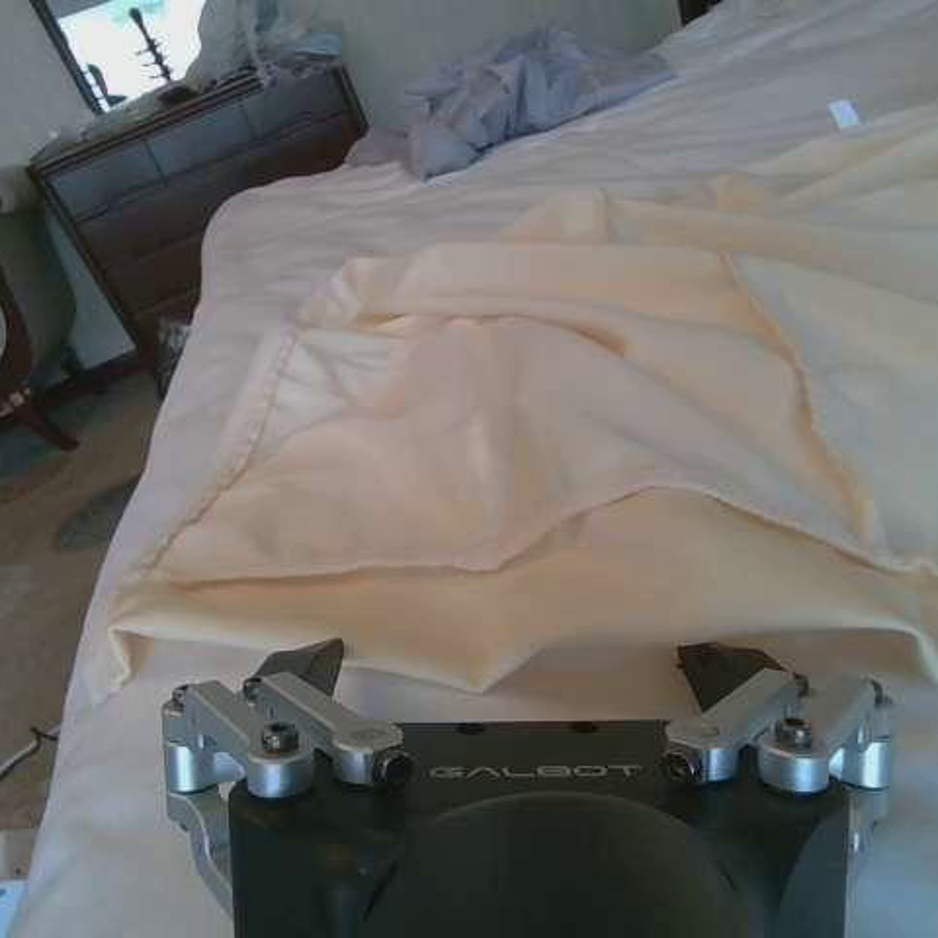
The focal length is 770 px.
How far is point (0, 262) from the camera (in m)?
2.469
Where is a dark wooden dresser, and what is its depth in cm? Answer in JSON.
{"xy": [135, 194], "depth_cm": 270.9}
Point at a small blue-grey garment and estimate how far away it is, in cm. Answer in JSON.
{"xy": [530, 83], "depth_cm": 101.8}
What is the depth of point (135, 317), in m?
2.866
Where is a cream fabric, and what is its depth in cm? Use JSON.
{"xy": [833, 342], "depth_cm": 24.6}
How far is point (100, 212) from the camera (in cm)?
270.0
